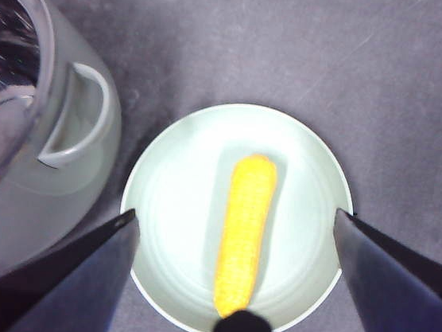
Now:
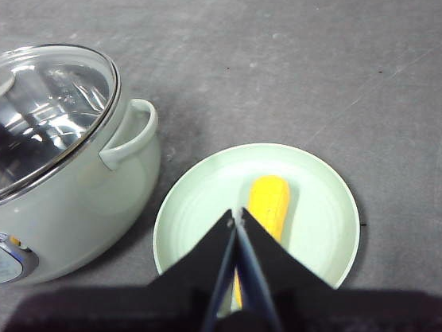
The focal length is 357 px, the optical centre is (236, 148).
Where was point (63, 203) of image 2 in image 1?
[0, 222]
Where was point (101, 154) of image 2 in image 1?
[41, 158]
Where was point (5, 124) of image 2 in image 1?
out of view
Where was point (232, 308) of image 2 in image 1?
[210, 308]
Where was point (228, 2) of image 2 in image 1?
out of view
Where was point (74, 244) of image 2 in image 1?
[25, 246]
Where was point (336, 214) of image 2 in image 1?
[327, 202]
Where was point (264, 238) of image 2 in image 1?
on the gripper
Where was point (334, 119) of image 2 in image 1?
[336, 65]
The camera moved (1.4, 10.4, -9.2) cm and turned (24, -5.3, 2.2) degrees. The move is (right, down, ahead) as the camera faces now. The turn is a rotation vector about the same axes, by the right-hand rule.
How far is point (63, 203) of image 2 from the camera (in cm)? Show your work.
Same point in image 1: (0, 222)
Lens distortion: small
Without the rotation = (0, 222) rotated by (-24, 5.3, -2.2) degrees = (10, 404)
Disparity in y = 404 - 203 = 201 px
Pixels from centre = 404 - 148 = 256 px
Depth = (focal length * move down - pixels from centre * move ahead) / disparity = (357 * 10.4 - 256 * (-9.2)) / 201 = (3712.8 - (-2355.2)) / 201 = 6068 / 201 = 30.2 cm
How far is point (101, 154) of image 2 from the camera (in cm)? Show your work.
Same point in image 1: (41, 158)
Lens distortion: small
Without the rotation = (41, 158) rotated by (-24, 5.3, -2.2) degrees = (67, 322)
Disparity in y = 322 - 154 = 168 px
Pixels from centre = 322 - 148 = 174 px
Depth = (focal length * move down - pixels from centre * move ahead) / disparity = (357 * 10.4 - 174 * (-9.2)) / 168 = (3712.8 - (-1600.8)) / 168 = 5313.6 / 168 = 31.6 cm
